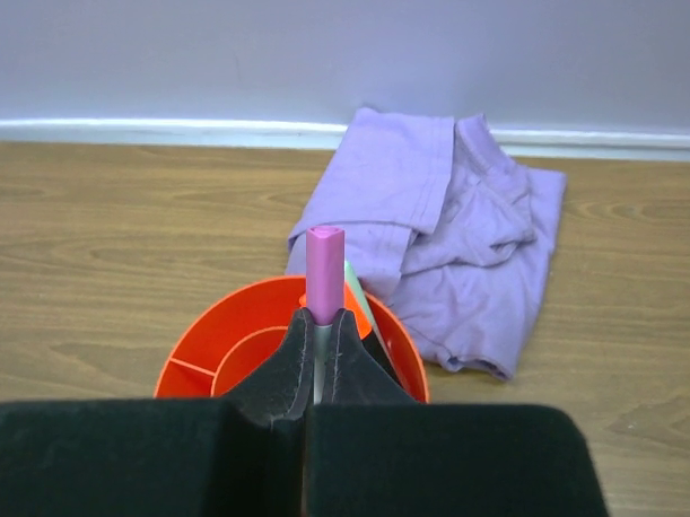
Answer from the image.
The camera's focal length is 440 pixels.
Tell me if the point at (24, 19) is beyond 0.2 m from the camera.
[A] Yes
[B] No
A
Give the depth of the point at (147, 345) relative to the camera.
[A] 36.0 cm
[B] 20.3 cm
A
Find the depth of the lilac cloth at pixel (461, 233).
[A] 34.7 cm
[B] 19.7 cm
A
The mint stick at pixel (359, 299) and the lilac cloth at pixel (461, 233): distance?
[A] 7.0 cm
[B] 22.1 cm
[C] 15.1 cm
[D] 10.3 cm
C
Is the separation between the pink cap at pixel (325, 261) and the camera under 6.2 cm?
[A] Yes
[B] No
B
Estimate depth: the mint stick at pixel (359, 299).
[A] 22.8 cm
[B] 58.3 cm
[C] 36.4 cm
A
